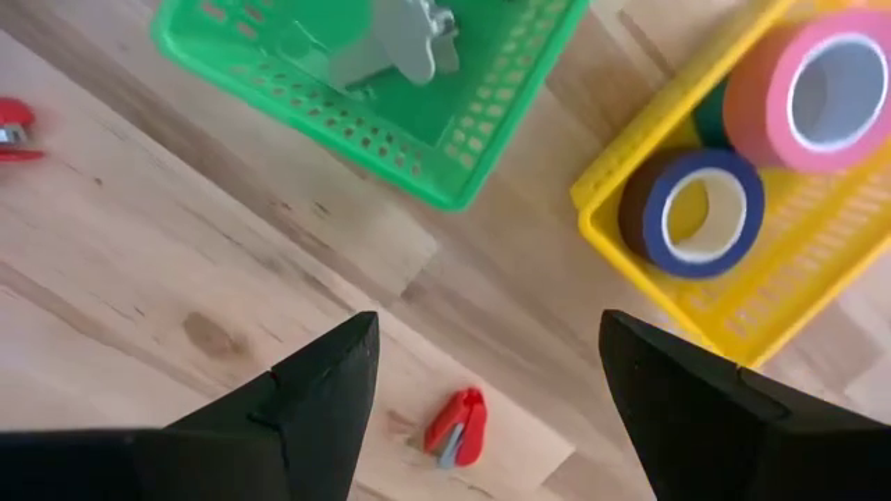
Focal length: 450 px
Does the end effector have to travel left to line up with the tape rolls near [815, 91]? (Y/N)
N
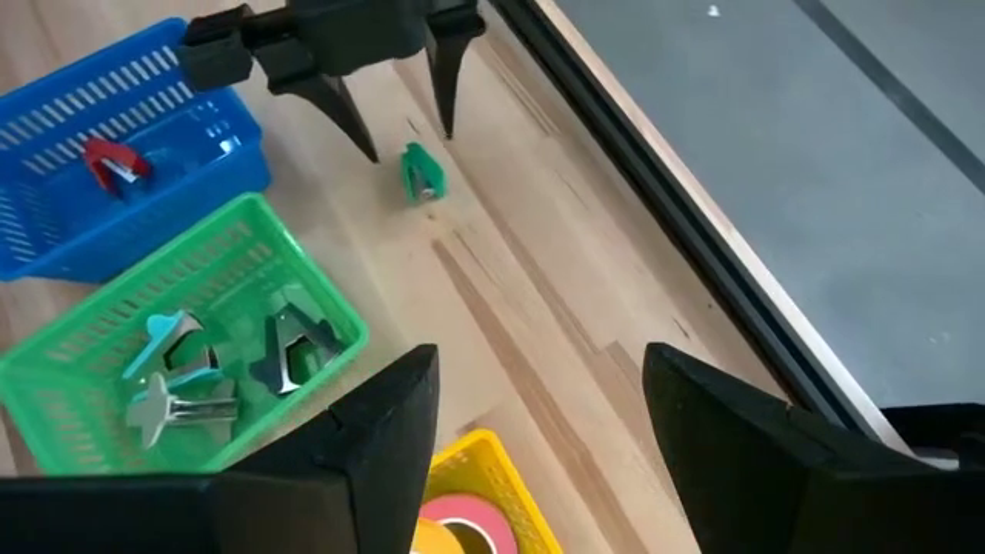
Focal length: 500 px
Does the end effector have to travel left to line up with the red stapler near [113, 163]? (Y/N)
Y
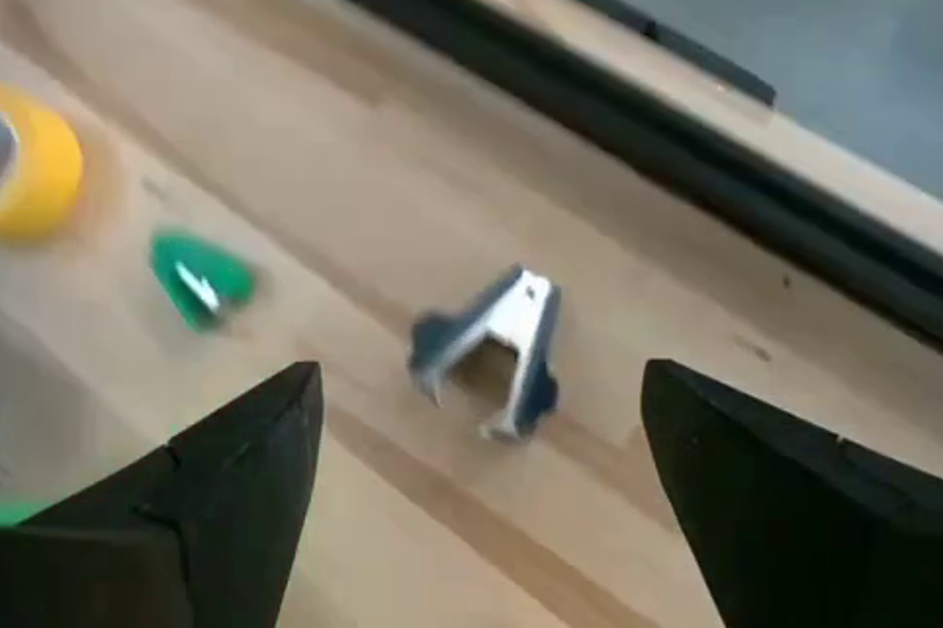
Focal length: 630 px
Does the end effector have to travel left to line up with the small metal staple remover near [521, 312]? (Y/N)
N
